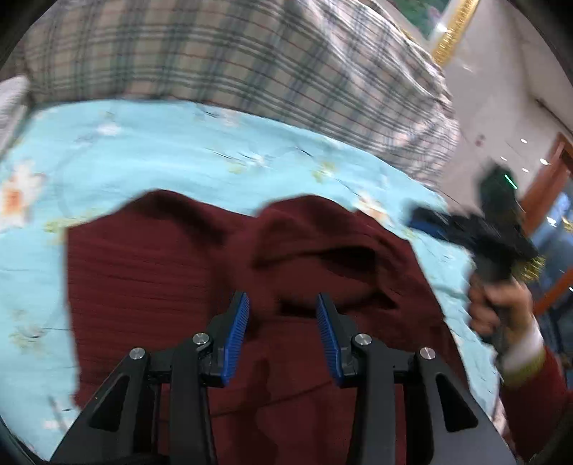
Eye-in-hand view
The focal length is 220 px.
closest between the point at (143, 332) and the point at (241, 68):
The point at (143, 332)
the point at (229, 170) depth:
28.0 cm
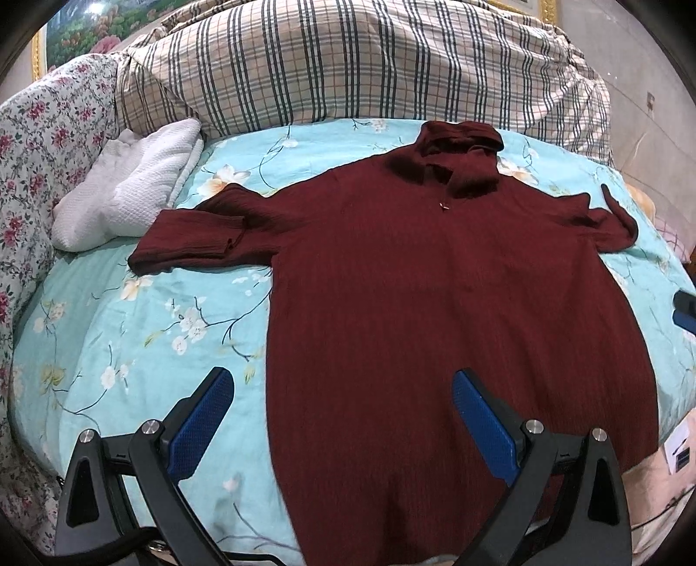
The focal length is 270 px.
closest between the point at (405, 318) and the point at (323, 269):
The point at (405, 318)
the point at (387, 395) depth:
18.1 cm
